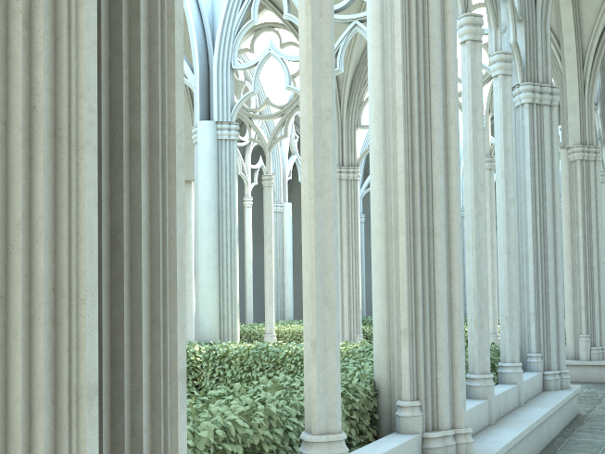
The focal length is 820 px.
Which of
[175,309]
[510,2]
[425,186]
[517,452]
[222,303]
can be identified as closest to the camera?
[175,309]

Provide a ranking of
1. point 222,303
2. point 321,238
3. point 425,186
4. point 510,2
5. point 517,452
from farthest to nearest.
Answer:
point 222,303
point 510,2
point 517,452
point 425,186
point 321,238

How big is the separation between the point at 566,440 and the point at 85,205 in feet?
23.5

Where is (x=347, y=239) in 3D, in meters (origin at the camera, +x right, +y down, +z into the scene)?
(0.89, 0.25, 15.99)

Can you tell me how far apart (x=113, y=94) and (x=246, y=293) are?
17887 millimetres

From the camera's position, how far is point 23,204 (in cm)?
221

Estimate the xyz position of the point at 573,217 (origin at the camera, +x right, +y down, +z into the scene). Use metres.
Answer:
(4.72, -0.17, 14.09)

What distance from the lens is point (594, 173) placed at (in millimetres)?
14058

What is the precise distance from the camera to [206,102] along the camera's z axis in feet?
40.2

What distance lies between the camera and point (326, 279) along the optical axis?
429 cm

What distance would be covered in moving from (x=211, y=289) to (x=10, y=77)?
954cm

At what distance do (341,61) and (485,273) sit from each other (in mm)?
4945

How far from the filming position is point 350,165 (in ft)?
53.0

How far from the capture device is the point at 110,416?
8.33 ft

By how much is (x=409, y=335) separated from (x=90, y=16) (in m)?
3.70

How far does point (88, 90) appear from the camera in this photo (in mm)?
2283

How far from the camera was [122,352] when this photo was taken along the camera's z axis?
2536mm

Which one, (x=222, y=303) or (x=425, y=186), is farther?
(x=222, y=303)

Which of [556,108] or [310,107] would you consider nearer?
[310,107]

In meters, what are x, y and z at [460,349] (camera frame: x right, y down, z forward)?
(1.10, 0.85, 5.63)

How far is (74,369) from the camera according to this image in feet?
7.22

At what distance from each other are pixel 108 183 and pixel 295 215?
93.0ft
